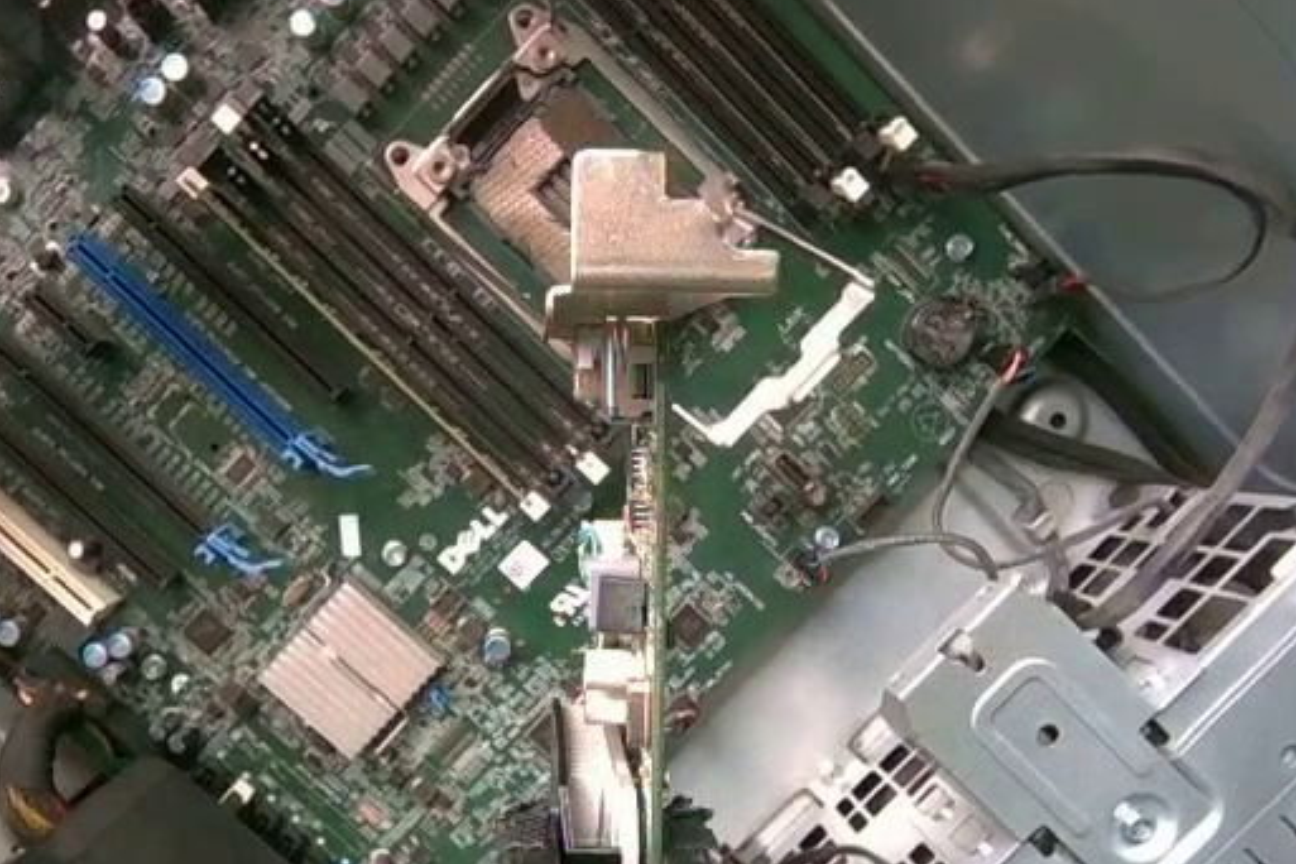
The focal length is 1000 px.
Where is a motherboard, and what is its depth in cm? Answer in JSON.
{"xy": [223, 418], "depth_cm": 31.8}
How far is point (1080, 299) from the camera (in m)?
0.315
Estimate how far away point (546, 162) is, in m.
0.308
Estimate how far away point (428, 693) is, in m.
0.330
